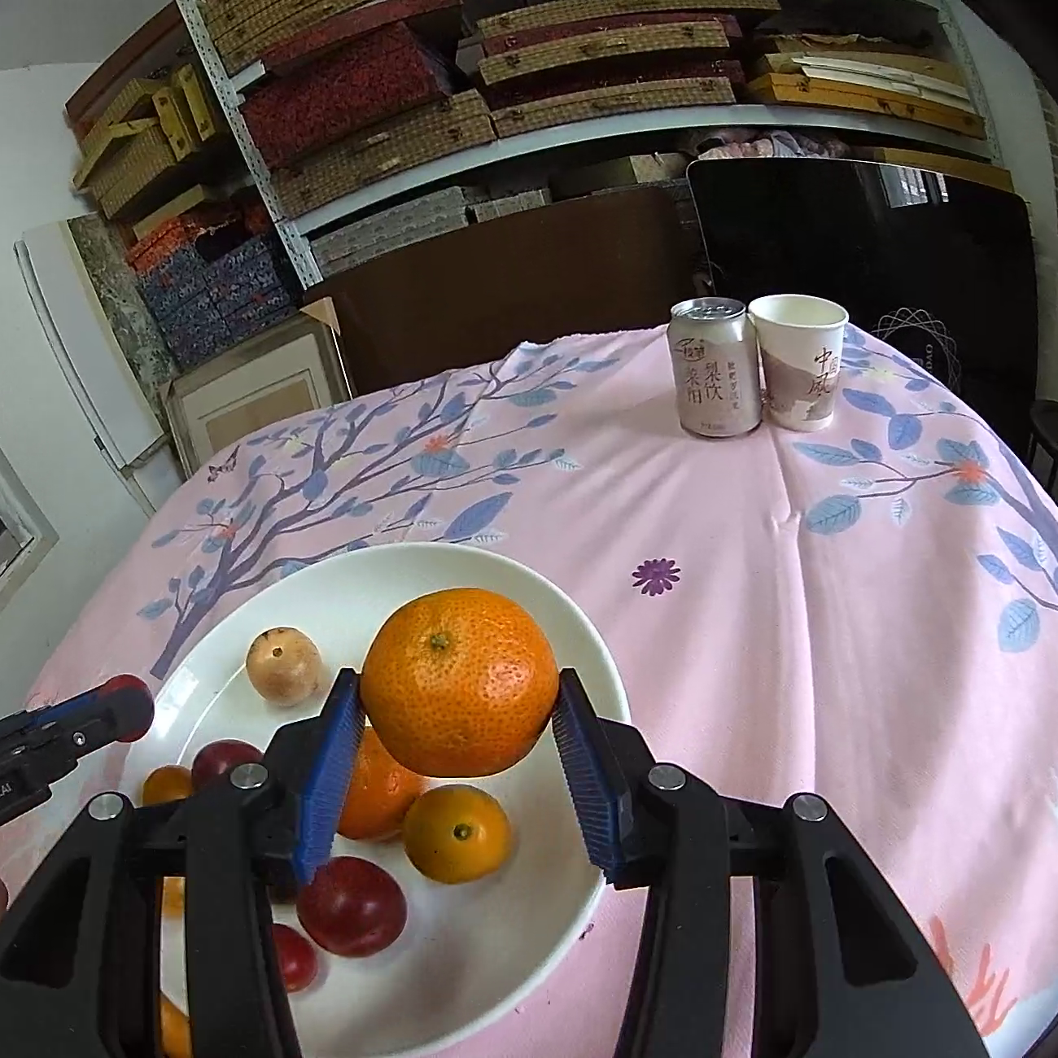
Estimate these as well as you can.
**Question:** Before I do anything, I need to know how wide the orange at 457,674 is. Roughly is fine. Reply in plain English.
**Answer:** Looks like 0.04 m.

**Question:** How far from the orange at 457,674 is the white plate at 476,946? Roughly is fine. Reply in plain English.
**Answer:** 0.11 m

